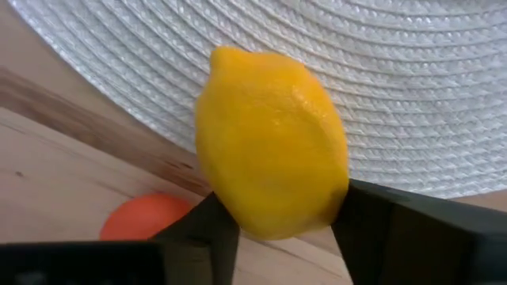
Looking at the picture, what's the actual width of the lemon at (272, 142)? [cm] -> ~4.9 cm.
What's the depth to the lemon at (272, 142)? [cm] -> ~7.7 cm.
